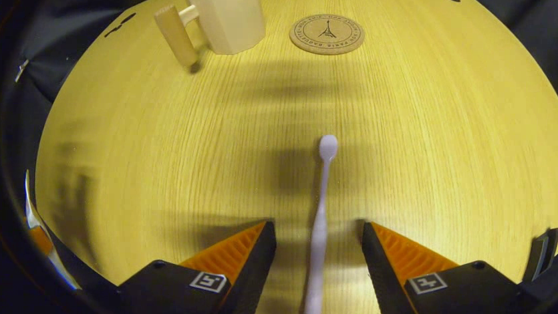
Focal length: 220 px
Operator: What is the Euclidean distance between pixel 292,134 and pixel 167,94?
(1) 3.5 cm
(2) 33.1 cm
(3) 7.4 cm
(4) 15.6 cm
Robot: (4)
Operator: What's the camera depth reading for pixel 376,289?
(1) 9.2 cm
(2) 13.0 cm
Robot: (1)
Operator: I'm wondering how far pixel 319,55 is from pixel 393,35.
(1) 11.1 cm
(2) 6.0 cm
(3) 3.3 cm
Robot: (1)
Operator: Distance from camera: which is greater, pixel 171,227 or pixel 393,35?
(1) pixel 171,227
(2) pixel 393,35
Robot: (2)
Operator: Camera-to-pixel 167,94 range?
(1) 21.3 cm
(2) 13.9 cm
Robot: (1)
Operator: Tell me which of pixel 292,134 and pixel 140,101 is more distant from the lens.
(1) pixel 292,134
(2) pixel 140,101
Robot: (2)
